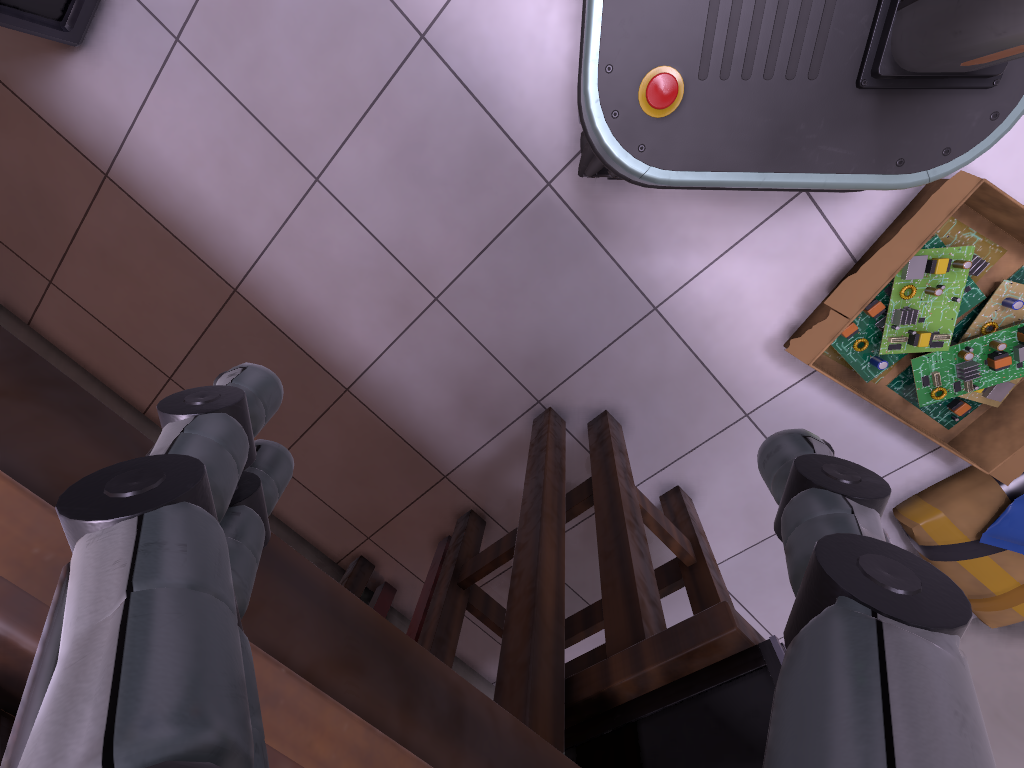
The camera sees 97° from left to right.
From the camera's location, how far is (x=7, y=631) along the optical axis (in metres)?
0.109

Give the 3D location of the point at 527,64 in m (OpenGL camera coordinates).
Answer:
(0.024, 0.494, -0.703)

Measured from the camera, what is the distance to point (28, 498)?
0.127 m

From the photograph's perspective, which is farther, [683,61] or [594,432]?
[594,432]

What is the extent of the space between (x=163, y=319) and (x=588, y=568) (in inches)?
43.09

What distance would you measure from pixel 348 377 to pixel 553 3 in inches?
29.15

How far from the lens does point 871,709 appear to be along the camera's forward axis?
0.168ft

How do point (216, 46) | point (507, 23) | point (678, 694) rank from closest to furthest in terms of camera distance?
point (678, 694) < point (507, 23) < point (216, 46)

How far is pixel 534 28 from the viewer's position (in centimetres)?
68.4

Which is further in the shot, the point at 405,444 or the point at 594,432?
the point at 405,444

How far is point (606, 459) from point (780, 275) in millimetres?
438

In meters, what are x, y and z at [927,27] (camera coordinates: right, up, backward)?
(0.360, 0.309, -0.394)

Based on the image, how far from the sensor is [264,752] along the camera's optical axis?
6.2 centimetres

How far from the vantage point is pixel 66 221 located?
89.0cm

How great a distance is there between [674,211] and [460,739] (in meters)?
0.774

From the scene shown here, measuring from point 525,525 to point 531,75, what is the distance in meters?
0.683

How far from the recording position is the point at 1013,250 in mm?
730

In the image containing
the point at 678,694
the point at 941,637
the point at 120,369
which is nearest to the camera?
the point at 941,637

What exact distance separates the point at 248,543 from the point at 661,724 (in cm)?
43.6

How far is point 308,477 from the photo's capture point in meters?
1.083

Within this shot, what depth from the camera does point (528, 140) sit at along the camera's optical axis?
0.745 m

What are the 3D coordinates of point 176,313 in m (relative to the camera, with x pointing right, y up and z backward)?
(-0.696, 0.146, -0.945)

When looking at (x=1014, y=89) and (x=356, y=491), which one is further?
(x=356, y=491)
